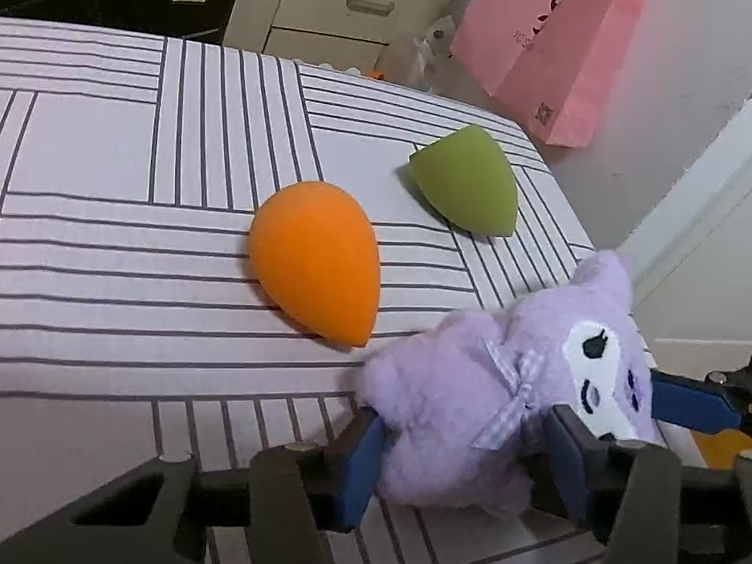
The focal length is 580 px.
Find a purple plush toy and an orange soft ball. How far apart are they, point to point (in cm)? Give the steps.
Purple plush toy: at (464, 394), depth ≈ 14.2 cm
Orange soft ball: at (315, 261), depth ≈ 16.1 cm
Offset across the image ≈ 5.4 cm
Depth offset = 16.1 − 14.2 = 1.9 cm
Straight-line distance = √(offset across the image² + depth offset²) = √(5.4² + 1.9²) = 5.7 cm
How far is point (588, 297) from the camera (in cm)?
17.6
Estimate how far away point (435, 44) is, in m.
1.017
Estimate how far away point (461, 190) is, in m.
0.232
